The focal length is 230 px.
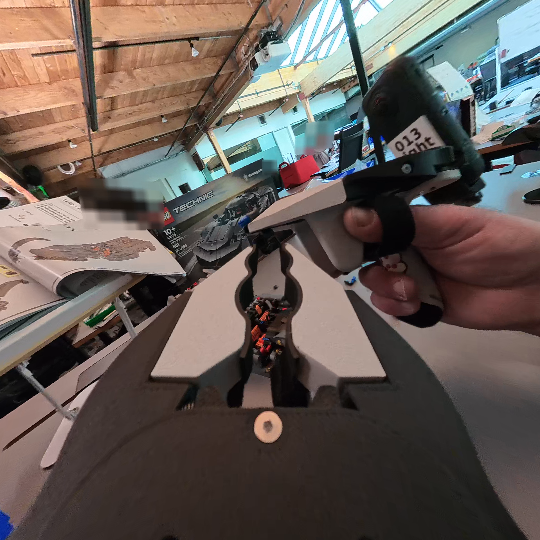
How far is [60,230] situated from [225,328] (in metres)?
0.541

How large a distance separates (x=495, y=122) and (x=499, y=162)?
423 millimetres

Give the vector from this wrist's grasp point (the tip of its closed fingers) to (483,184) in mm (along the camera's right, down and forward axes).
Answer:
(173, -54, 32)

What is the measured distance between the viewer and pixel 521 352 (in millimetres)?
197

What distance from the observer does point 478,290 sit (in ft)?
0.512

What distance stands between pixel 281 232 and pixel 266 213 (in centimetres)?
63.3

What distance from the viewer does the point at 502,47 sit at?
360.4 cm

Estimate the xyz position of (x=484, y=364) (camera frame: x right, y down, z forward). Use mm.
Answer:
(190, 84, 201)

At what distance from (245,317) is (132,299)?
1.993 meters

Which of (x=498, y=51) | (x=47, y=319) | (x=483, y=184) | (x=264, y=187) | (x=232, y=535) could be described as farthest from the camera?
(x=498, y=51)

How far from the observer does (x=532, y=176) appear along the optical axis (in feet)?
1.441

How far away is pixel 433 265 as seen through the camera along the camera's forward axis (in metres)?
0.161

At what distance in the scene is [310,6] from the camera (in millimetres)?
3554

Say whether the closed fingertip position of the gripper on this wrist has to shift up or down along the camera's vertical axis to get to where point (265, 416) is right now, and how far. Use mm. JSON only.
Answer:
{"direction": "down", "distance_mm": 49}

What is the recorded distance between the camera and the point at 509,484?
139mm

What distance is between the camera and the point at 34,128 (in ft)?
13.503

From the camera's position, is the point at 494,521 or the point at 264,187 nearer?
the point at 494,521

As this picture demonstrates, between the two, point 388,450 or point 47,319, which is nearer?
point 388,450

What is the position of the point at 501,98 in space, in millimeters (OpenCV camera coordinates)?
(2212, -1636, 2166)

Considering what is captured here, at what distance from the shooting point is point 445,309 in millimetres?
175

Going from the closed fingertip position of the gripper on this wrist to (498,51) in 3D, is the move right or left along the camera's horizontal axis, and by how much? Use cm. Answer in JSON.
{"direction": "right", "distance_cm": 371.1}

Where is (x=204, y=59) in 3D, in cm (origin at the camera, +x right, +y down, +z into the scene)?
(-130.8, -422.2, 455.0)

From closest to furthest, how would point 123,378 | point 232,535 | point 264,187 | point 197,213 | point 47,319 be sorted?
1. point 232,535
2. point 123,378
3. point 47,319
4. point 197,213
5. point 264,187

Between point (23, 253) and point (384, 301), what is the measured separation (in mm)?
486

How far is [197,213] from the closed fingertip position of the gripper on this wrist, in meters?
0.520

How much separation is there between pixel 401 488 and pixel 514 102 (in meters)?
2.903

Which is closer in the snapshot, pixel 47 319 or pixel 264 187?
pixel 47 319
